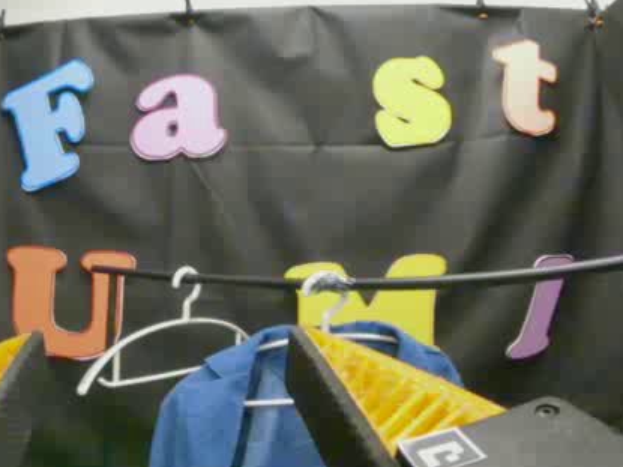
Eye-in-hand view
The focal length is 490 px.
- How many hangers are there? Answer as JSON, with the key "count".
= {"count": 2}
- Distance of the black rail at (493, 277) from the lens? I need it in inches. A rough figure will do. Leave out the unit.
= 19
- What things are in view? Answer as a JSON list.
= ["colourful letters", "black backdrop", "black rail", "white hangers", "blue jacket", "yellow and black gripper jaws"]
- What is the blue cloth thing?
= It is a jacket on a hanger.
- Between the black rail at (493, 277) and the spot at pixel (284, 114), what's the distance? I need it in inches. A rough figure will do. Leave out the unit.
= 26
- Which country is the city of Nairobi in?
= Nairobi is in Kenya.
